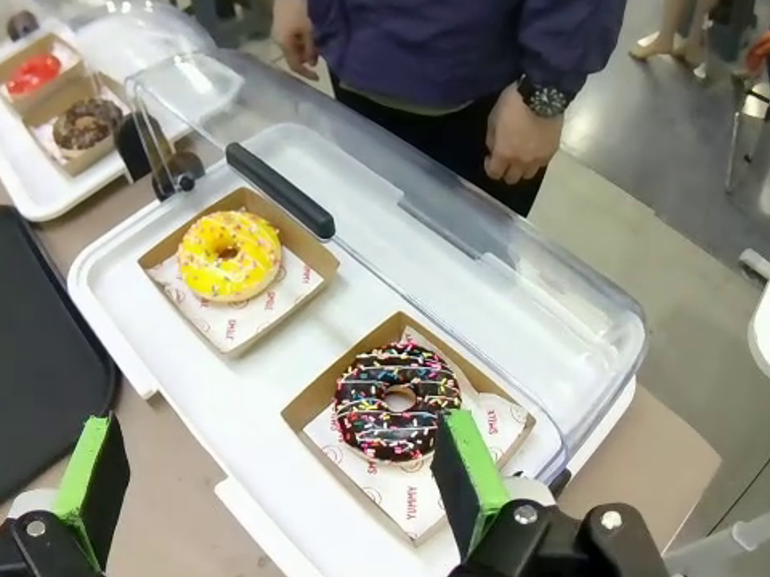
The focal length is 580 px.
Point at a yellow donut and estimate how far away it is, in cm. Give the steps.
Pixel: (228, 254)
Edge pixels: (178, 257), (279, 257)
Span in pixels = 279 − 178 = 101 px
Actual span ≈ 9.1 cm
Distance from the camera = focal length × actual span ÷ span in pixels = 580 × 9.1 ÷ 101 = 52.3 cm
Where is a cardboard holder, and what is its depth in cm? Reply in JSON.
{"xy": [4, 71], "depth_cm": 81.3}
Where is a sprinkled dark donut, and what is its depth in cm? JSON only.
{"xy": [89, 122], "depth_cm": 67.4}
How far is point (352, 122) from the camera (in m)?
0.600
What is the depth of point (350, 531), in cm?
38.4
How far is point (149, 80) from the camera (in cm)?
49.9
